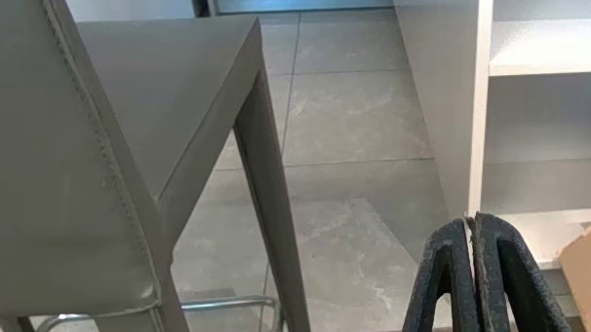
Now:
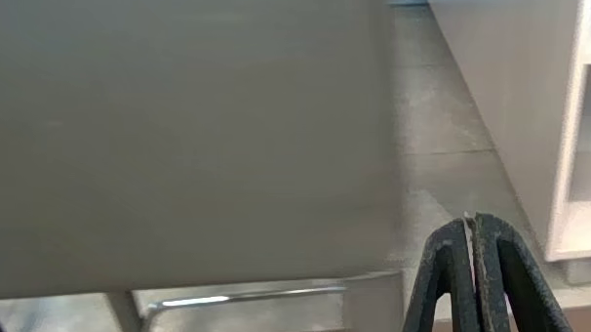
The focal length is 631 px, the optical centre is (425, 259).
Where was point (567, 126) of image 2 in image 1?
[473, 139]
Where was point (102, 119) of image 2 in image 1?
out of view
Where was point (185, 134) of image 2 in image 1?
out of view
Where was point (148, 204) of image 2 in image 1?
out of view
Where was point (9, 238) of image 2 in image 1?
out of view
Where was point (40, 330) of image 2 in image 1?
out of view
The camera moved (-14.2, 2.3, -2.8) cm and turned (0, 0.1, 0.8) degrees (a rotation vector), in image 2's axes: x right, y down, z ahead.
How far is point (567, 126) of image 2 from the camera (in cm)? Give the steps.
Same point in image 1: (473, 139)
Lens distortion: small
Corrected for the turn = (473, 139) rotated by (0, -0.1, -0.8) degrees = (470, 138)
Shift in x = 470 - 567 = -97 px
Pixels from centre = 470 - 425 = 45 px
Depth = (focal length * move right - pixels from centre * move ahead) / shift = (631 * (-14.2) - 45 * (-2.8)) / (-97) = (-8960.2 - (-126)) / (-97) = -8834.2 / (-97) = 91.1 cm
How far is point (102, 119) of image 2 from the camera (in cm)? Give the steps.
Same point in image 1: out of view, so can't triangulate
Depth by eye: about 29.9 cm
